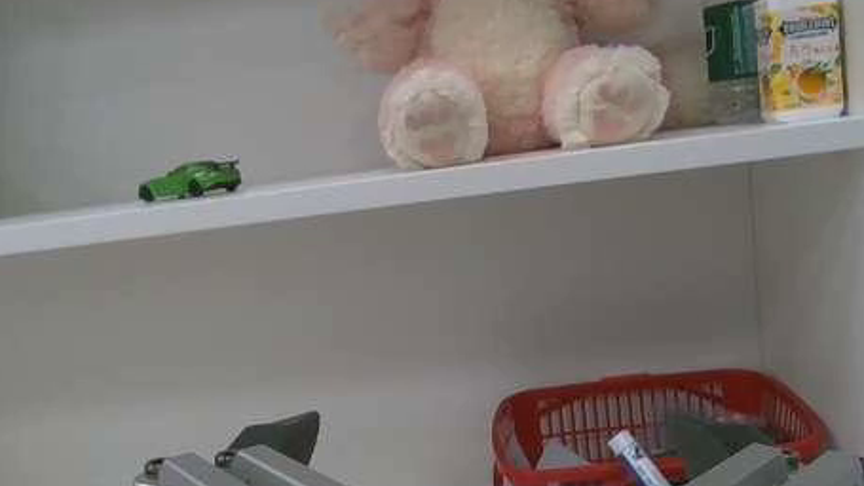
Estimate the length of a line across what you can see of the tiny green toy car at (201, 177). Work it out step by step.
Real size ≈ 7.8 cm
Edge pixels: (139, 186), (239, 173)
Size in the image = √((239 − 139)² + (186 − 173)²) = 101 px
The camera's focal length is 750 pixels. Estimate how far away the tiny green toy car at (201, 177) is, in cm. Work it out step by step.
Distance = focal length × real size / size in the image = 750 × 7.8 / 101 = 57.9 cm
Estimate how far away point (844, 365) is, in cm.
51.7
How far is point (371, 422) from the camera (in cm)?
73.9
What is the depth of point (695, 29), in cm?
64.1
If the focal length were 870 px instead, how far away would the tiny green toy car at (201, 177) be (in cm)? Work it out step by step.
Distance = focal length × real size / size in the image = 870 × 7.8 / 101 = 67.2 cm
